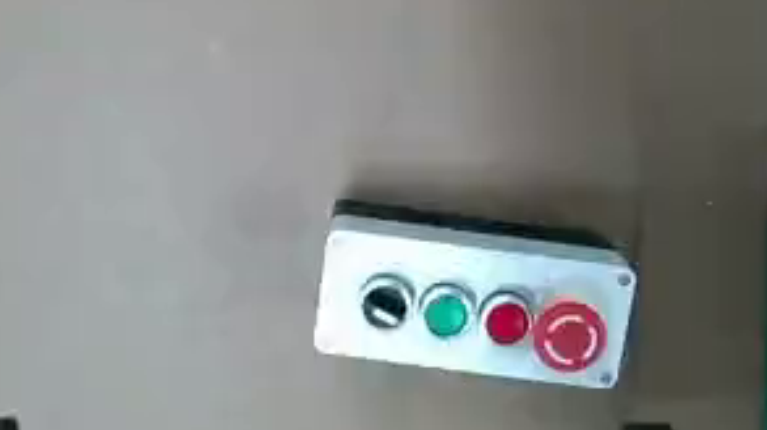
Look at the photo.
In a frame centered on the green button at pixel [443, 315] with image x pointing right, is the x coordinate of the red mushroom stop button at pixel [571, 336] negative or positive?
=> positive
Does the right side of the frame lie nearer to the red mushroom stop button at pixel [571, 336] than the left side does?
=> yes
